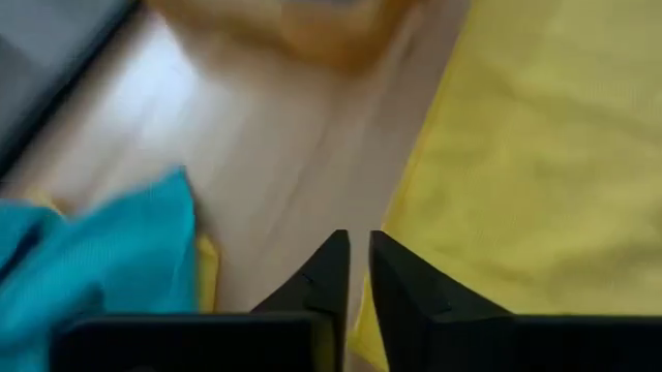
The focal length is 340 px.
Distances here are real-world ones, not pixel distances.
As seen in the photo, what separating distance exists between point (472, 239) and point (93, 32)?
0.389m

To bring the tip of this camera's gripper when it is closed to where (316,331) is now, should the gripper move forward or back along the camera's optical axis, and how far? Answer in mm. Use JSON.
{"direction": "back", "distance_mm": 76}

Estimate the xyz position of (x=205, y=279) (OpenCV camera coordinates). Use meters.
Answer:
(-0.081, 0.057, 0.210)

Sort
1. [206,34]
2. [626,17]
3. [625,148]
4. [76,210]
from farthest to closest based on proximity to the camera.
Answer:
1. [206,34]
2. [76,210]
3. [626,17]
4. [625,148]

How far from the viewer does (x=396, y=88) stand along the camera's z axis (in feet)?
0.786

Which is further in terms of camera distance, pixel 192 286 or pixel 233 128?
pixel 233 128

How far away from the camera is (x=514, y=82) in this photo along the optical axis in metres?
0.221

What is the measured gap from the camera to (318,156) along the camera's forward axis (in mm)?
233

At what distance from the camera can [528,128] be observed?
0.207 metres

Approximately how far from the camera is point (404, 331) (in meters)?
0.070

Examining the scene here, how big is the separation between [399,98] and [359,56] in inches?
1.67

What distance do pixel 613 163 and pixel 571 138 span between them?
0.083ft

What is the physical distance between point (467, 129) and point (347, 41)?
0.097 m

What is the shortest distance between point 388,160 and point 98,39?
0.315 meters

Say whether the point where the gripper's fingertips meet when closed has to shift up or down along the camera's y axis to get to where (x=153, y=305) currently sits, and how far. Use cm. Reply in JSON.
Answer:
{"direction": "down", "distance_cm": 4.6}

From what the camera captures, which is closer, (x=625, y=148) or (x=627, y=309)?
(x=627, y=309)

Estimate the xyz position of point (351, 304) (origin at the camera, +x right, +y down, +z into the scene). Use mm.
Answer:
(10, 66, 191)

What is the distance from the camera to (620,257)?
170 millimetres

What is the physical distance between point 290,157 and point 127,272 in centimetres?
12.2

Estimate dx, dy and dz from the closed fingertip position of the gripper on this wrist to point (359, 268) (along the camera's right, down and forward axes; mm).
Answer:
(5, 28, 88)

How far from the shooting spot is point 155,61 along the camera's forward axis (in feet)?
1.017

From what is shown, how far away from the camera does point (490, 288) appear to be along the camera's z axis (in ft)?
0.585

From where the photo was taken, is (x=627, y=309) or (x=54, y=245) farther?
(x=54, y=245)

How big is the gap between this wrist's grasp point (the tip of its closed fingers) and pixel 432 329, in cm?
5.4

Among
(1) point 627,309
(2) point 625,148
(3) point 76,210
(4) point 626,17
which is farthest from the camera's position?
(3) point 76,210

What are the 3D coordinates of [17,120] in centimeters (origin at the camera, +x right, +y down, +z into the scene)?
(-28.3, -6.2, 29.7)

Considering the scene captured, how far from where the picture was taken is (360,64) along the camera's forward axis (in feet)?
0.818
